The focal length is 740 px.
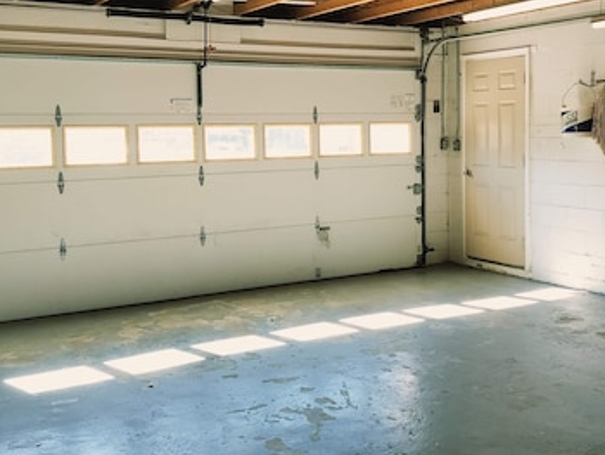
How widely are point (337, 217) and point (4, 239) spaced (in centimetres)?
304

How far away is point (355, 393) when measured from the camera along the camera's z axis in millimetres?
4233

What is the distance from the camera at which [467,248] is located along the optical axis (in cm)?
780

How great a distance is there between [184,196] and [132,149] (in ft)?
2.01

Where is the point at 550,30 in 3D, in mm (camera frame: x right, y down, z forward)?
(2254, -1789, 6534)

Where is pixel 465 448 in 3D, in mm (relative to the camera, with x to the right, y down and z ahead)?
(758, 1017, 3498)

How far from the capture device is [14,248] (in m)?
5.93

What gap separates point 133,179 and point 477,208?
11.5ft

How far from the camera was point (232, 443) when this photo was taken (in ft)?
11.9

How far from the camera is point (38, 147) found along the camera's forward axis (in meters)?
5.95

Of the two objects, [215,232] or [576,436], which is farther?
[215,232]

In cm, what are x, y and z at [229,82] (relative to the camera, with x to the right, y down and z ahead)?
(-66, -132, 664)

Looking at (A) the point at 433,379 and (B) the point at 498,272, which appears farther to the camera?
(B) the point at 498,272

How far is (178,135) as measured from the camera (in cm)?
649

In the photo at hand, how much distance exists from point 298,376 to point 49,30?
346 cm

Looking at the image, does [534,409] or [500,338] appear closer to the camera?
[534,409]

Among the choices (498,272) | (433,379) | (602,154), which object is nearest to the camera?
(433,379)

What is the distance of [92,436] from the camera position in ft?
12.3

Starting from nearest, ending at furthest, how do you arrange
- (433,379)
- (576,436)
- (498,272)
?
(576,436) → (433,379) → (498,272)

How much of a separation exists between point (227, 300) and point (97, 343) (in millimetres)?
1438

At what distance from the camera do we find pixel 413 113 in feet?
25.1

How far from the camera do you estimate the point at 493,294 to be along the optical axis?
650 centimetres

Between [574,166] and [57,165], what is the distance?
4.42 m
